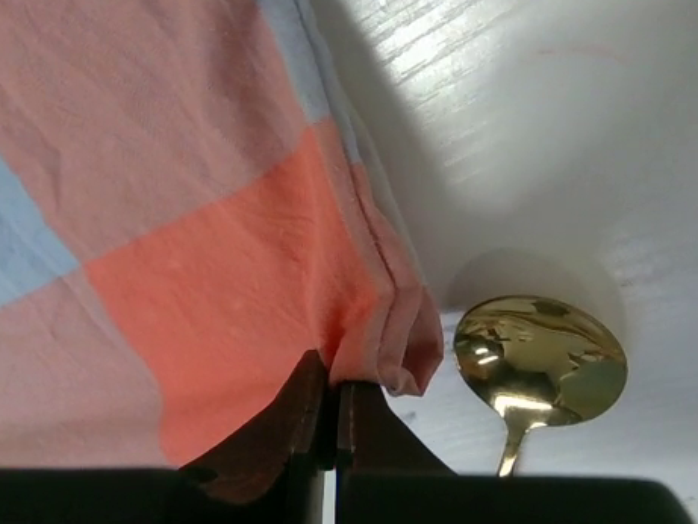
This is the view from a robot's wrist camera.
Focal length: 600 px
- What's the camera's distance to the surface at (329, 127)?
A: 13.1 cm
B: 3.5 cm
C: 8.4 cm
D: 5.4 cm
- A: 13.1 cm
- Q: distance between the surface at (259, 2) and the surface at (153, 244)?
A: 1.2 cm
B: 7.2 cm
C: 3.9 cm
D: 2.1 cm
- B: 7.2 cm
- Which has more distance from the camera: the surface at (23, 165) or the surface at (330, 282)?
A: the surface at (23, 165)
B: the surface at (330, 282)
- A: the surface at (23, 165)
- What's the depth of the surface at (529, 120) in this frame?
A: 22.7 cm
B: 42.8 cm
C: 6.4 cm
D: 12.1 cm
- D: 12.1 cm
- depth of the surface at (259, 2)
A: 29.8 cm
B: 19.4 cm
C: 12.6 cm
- C: 12.6 cm
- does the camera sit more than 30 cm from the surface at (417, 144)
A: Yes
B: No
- B: No
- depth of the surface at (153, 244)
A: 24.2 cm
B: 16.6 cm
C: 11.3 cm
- B: 16.6 cm
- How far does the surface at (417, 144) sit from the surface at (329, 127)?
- 1.9 cm
